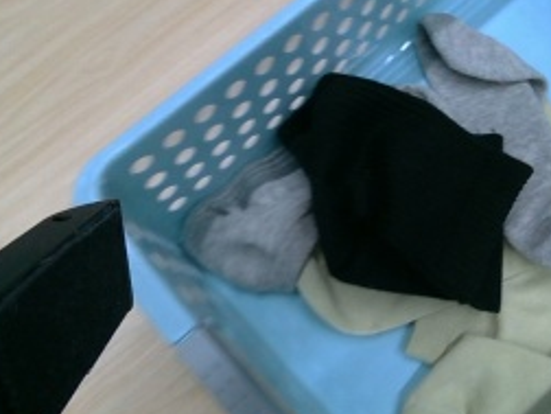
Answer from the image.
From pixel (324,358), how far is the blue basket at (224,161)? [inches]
4.1 in.
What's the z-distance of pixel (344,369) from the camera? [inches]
8.6 in.
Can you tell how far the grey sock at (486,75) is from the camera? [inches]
9.2 in.
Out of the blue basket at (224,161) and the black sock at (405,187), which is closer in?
The black sock.
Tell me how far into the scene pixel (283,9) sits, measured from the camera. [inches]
7.1 in.
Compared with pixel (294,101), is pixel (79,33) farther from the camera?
Yes.
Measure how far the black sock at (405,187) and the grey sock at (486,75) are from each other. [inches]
3.6 in.
